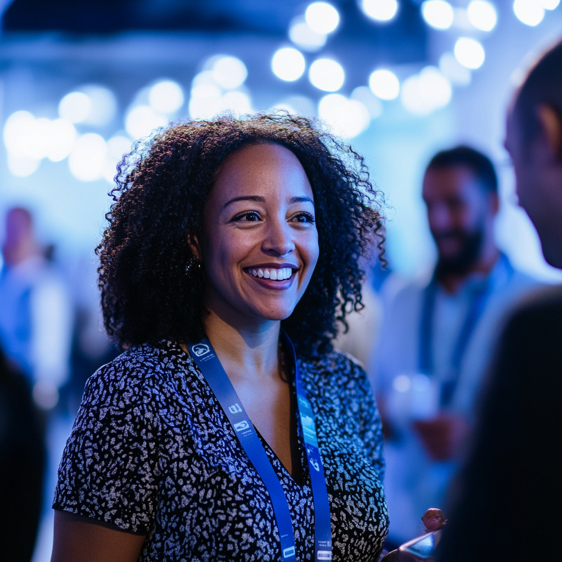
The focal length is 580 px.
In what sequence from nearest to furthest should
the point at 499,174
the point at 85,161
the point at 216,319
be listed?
the point at 216,319, the point at 499,174, the point at 85,161

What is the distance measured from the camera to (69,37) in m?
7.47

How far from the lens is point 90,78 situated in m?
8.64

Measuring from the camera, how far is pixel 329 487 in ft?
5.10

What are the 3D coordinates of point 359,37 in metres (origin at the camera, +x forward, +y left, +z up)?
(6.60, -0.90, 2.79)

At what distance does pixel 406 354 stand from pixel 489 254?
61cm

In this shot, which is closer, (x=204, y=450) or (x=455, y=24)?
(x=204, y=450)

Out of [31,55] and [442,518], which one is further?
[31,55]

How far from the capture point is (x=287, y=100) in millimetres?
8617

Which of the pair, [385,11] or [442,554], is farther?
[385,11]

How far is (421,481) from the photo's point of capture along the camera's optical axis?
8.03ft

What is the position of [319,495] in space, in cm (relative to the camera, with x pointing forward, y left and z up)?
(149, -10, -56)

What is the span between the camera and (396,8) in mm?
4680

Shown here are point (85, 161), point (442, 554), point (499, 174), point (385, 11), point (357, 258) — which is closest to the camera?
point (442, 554)

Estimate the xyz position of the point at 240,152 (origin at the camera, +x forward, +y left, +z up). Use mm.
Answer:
(1732, 123, 385)

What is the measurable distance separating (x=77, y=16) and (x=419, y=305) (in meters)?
5.73

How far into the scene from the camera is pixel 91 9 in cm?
634

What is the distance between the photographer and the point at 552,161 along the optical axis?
970 mm

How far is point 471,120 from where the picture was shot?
474 cm

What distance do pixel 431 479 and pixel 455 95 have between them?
3.59m

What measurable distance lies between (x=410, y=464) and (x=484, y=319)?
0.70 m

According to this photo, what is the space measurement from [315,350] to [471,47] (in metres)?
3.35

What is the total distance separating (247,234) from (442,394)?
3.81ft
